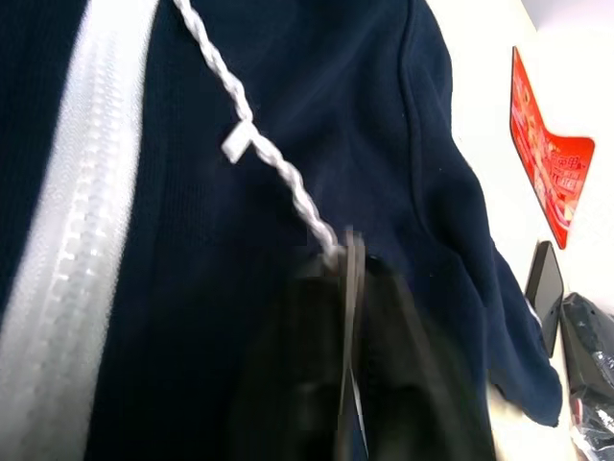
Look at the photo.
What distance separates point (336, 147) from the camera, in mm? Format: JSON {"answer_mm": 141}
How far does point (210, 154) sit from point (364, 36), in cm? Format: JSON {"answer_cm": 8.8}
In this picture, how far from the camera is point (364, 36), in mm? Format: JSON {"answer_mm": 148}
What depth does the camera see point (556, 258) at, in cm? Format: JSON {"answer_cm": 49.6}
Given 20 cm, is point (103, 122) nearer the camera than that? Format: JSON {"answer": true}
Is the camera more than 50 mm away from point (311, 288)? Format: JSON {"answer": true}
